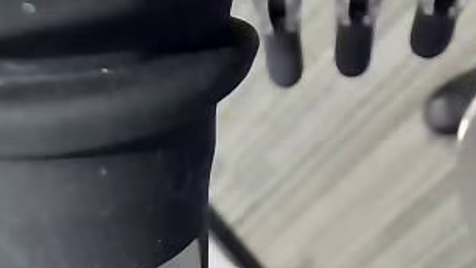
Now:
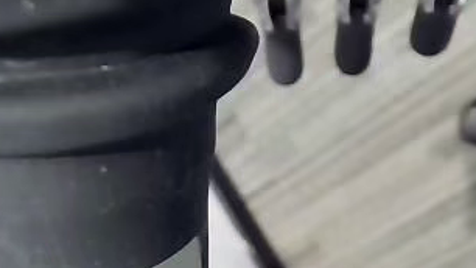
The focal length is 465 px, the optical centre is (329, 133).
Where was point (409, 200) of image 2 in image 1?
[391, 199]
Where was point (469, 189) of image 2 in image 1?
[444, 179]
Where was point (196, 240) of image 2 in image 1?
on the gripper
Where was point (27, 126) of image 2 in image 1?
on the gripper
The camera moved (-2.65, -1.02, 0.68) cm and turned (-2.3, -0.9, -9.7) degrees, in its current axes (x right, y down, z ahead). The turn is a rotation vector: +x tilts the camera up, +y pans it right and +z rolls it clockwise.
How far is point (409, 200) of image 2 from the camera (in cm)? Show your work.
In image 1: (391, 199)
Lens distortion: small
Without the rotation = (391, 199) rotated by (2.3, 0.9, 9.7) degrees = (388, 190)
Shift in x = 388 - 409 = -21 px
Pixels from centre = 388 - 329 = 59 px
Depth = (focal length × move right - pixels from centre × move ahead) / shift = (465 × (-2.65) - 59 × 0.68) / (-21) = (-1232.25 - 40.12) / (-21) = -1272.37 / (-21) = 60.6 cm
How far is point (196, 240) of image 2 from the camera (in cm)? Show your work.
In image 1: it moves with the camera, so can't triangulate
Depth by eye ≈ 7.1 cm
